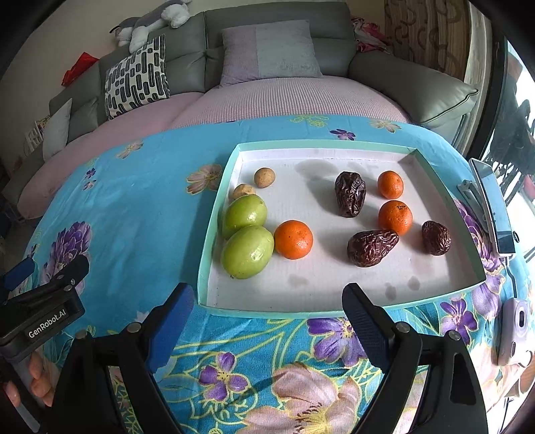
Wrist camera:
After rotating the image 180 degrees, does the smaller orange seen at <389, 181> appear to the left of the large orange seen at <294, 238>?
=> yes
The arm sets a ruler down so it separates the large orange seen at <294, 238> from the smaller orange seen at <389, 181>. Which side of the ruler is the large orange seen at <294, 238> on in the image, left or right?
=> left
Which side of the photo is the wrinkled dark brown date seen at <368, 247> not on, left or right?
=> left
